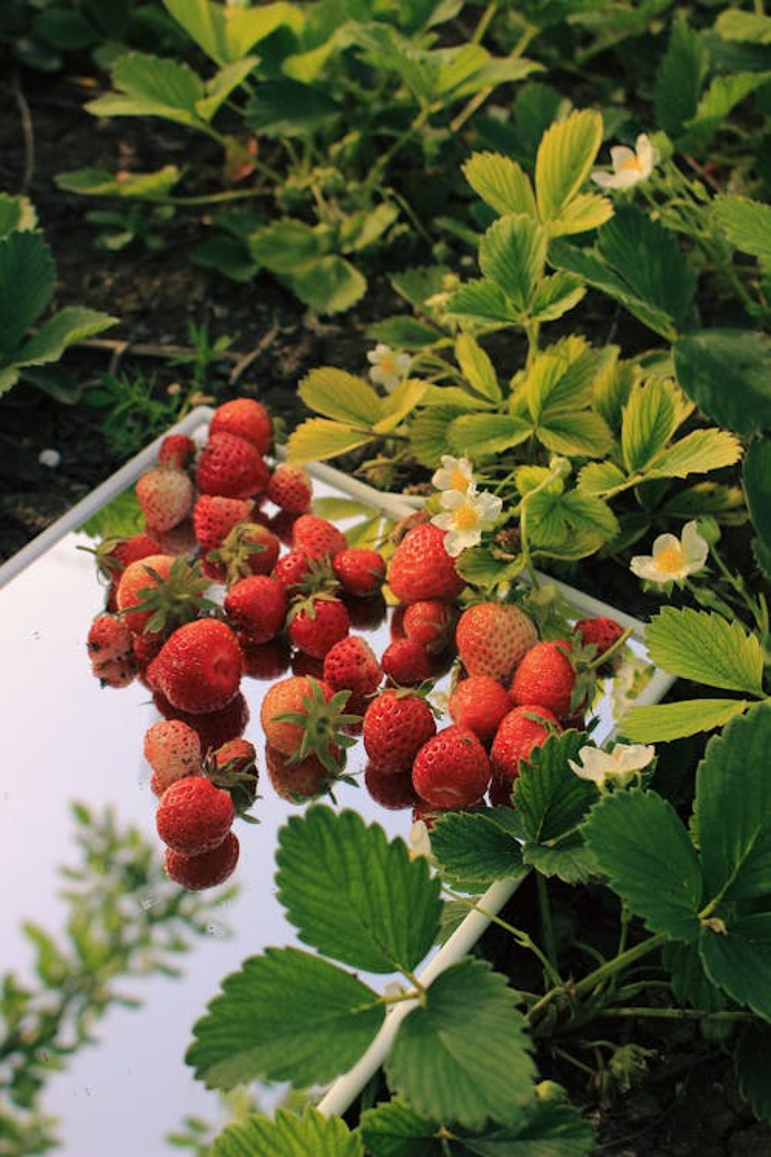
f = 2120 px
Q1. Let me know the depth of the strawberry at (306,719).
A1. About 76.5 centimetres.

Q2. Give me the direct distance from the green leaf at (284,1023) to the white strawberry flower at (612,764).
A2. About 14.1 centimetres.

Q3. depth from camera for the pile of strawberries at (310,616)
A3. About 80.9 centimetres.

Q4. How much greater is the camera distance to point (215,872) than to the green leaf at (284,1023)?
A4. About 14.1 centimetres.

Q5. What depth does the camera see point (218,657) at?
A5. About 78.9 centimetres.

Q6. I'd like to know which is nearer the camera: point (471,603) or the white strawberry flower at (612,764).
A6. The white strawberry flower at (612,764).

